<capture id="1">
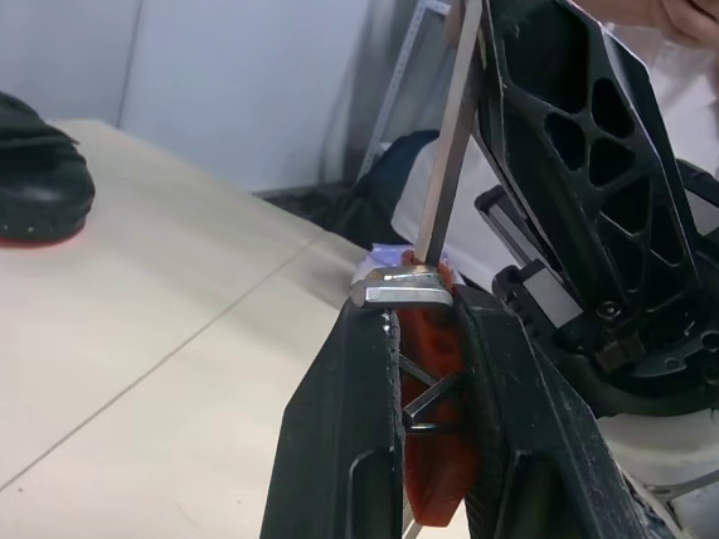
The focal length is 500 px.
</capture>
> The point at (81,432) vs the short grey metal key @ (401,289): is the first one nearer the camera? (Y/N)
N
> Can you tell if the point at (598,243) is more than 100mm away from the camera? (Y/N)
N
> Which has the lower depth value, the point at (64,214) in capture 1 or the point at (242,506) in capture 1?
The point at (242,506) in capture 1
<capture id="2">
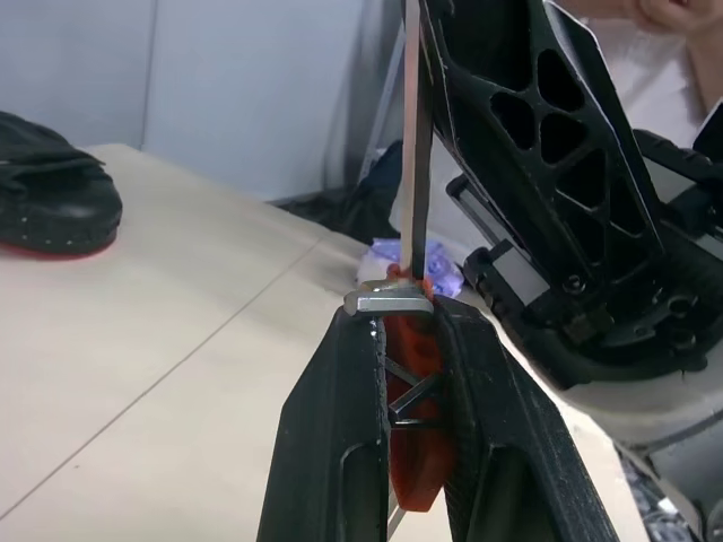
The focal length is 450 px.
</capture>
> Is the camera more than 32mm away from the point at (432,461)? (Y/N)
Y
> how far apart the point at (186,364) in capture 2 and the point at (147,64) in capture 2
762mm
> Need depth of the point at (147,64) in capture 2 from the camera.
862mm
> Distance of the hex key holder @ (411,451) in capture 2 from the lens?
76mm
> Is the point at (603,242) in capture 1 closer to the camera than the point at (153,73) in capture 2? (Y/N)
Y
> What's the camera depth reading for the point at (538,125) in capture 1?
76mm
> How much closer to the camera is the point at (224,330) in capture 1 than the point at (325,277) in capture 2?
139mm
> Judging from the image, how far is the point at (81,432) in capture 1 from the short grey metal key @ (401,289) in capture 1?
273mm
